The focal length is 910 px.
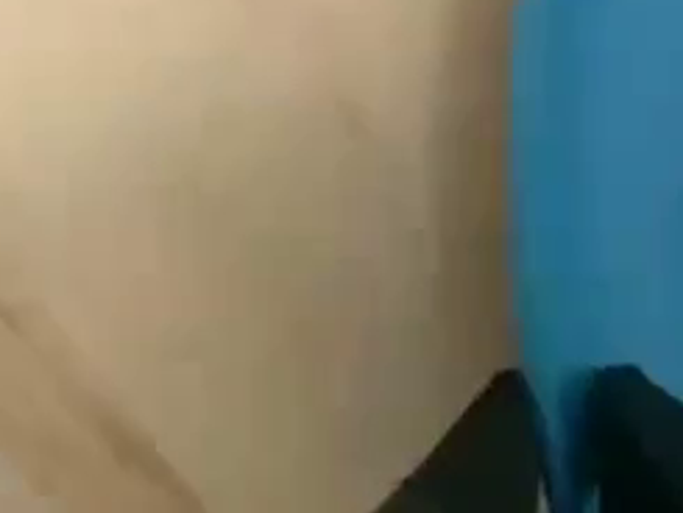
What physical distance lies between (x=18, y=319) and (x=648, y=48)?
7.9cm

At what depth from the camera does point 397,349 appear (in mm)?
110

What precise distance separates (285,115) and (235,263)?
0.018m

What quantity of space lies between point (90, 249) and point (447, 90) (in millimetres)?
45

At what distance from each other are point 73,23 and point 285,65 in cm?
2.3

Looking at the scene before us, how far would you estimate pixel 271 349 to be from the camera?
0.109 metres

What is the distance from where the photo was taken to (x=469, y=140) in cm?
10.9

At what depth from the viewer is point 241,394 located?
0.109 metres

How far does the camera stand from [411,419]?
0.111 metres

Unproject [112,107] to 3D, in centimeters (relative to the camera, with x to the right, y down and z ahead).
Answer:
(-2.5, -1.7, 10.6)

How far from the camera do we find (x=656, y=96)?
103 millimetres

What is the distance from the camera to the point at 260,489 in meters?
0.110

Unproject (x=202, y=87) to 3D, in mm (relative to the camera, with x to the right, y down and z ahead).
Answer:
(-16, -19, 106)

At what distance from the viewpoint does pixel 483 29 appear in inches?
4.27

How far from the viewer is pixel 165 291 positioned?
0.107 meters

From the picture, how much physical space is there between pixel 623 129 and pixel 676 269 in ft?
0.060

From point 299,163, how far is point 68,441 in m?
0.041

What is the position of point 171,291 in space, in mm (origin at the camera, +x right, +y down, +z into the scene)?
(-19, 4, 108)
